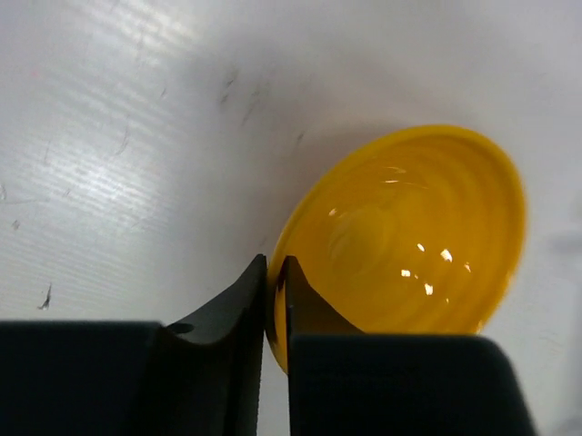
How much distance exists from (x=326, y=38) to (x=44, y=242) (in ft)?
0.50

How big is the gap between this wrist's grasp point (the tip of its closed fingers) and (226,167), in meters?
0.05

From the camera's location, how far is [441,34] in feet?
0.52

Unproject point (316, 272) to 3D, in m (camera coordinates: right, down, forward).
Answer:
(0.013, 0.026, 0.178)

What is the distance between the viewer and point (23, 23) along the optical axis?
128 millimetres

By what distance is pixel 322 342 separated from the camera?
32mm

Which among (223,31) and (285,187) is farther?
(285,187)

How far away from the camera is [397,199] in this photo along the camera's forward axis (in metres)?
0.18

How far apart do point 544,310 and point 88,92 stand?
0.30 meters

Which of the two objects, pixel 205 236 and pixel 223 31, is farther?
pixel 205 236

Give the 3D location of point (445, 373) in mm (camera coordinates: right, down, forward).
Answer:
(14, 13, 31)

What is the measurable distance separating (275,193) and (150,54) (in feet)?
0.26

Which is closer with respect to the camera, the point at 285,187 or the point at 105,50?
the point at 105,50

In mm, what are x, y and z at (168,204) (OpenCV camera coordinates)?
(-56, -7, 164)

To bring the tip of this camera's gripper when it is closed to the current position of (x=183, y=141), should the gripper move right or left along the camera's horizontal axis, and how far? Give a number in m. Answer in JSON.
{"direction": "left", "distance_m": 0.040}

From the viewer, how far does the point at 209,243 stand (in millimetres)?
175

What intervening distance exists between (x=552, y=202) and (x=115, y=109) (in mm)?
237

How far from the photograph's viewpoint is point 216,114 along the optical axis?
0.502 feet

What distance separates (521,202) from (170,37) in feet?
0.59

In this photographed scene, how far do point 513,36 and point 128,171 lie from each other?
187 millimetres

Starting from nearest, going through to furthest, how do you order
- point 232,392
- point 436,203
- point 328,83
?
point 232,392, point 328,83, point 436,203

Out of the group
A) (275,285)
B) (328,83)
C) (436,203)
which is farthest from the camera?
(436,203)

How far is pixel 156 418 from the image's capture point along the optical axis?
3.6 cm

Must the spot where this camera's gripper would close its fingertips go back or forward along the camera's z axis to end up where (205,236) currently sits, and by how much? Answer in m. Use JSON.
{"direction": "forward", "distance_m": 0.024}

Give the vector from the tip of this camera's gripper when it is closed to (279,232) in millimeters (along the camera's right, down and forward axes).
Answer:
(1, -12, 30)

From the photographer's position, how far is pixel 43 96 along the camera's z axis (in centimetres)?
13.8

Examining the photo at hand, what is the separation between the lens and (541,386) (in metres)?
0.27
